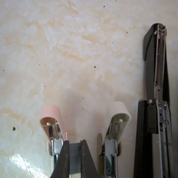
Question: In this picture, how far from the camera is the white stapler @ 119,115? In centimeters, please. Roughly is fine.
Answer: The depth of the white stapler @ 119,115 is 11 centimeters.

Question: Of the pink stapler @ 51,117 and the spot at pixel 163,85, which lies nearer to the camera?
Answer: Between the pink stapler @ 51,117 and the spot at pixel 163,85, the one more in the foreground is the pink stapler @ 51,117.

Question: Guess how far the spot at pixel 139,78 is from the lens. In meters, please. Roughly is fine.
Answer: The spot at pixel 139,78 has a depth from the camera of 0.20 meters.

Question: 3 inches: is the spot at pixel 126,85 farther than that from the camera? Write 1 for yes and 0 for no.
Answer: 1

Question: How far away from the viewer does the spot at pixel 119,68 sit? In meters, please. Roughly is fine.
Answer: Along the camera's viewing axis, the spot at pixel 119,68 is 0.20 meters out.

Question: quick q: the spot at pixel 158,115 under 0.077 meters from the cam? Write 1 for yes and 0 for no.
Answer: 0

